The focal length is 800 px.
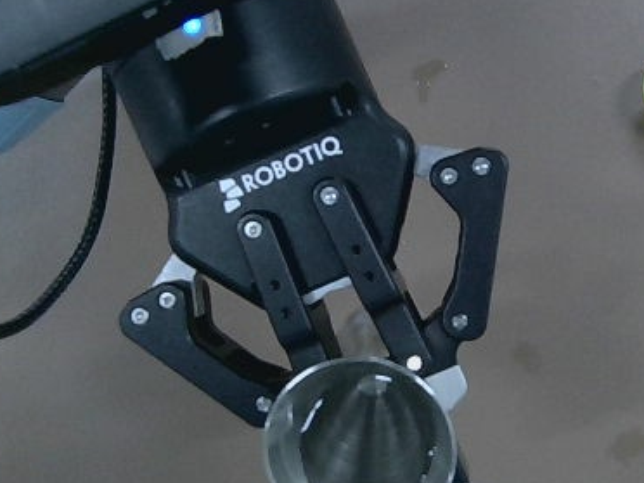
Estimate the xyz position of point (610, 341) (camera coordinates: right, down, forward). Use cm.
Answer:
(15.4, 5.4, 41.5)

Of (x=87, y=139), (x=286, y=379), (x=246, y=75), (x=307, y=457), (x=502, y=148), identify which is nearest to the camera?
(x=307, y=457)

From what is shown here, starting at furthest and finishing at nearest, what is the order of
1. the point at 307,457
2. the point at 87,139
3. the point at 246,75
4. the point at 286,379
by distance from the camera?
the point at 87,139 → the point at 286,379 → the point at 246,75 → the point at 307,457

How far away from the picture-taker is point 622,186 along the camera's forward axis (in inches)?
18.03

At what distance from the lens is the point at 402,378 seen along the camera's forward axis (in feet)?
0.646

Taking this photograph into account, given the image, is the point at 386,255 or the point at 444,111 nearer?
the point at 386,255

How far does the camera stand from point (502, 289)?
1.455 ft

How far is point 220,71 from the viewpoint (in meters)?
0.233

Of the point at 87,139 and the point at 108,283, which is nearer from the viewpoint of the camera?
the point at 108,283

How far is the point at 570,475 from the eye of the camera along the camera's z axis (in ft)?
1.271

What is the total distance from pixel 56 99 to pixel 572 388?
0.281 meters

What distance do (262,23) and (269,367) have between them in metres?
0.108

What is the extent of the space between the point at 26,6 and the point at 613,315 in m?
0.349

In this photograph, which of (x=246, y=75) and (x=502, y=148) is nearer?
(x=246, y=75)

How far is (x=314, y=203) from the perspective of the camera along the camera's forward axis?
242 millimetres

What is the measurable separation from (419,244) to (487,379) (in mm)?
92

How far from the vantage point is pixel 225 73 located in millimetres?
233

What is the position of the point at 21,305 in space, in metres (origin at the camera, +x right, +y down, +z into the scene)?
(-0.184, 0.040, 0.511)

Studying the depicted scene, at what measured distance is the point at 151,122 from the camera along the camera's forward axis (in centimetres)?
24.3

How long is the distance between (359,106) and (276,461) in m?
0.107

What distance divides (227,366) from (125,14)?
0.407 feet

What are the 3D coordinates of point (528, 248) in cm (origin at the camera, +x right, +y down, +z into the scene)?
(11.9, 0.4, 45.2)

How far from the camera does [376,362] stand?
19.6 centimetres
